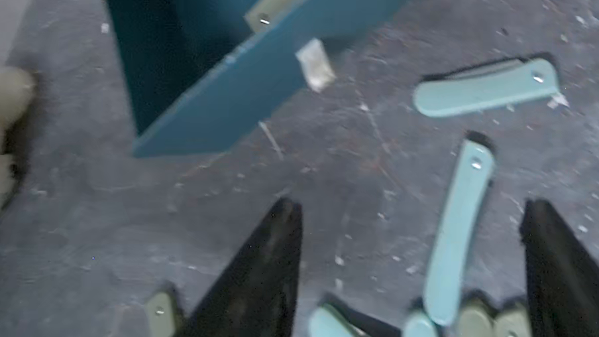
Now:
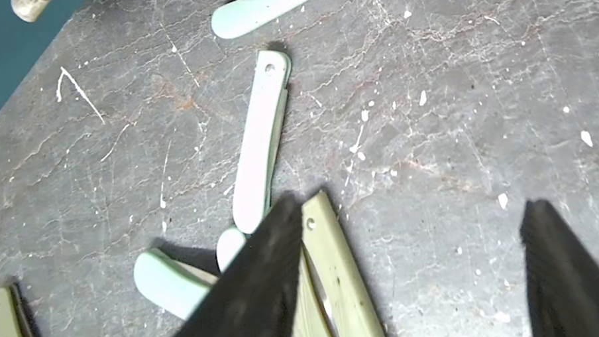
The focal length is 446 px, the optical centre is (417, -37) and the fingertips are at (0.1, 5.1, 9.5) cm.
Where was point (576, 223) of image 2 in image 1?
out of view
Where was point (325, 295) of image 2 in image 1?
out of view
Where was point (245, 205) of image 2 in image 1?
[438, 296]
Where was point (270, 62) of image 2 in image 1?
[477, 155]
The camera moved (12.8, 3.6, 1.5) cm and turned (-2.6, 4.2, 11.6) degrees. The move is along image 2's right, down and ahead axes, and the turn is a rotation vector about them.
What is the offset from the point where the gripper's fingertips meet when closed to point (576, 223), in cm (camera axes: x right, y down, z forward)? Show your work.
Same point in image 1: out of view, so can't triangulate
Depth by eye ≈ 20.8 cm
Right of the camera ≈ 7.5 cm
Down from the camera ≈ 11.3 cm
Offset = (right, down, depth) − fingertips = (7.5, 11.3, 20.8) − (0.1, 5.1, 9.5) = (7.4, 6.2, 11.3) cm
Between the fingers? no
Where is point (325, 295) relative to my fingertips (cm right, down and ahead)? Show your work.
Same point in image 1: out of view, so can't triangulate
Depth by eye ≈ 23.2 cm
Right of the camera ≈ -4.8 cm
Down from the camera ≈ 16.1 cm
Offset = (right, down, depth) − fingertips = (-4.8, 16.1, 23.2) − (0.1, 5.1, 9.5) = (-4.9, 11.0, 13.7) cm
Between the fingers? no
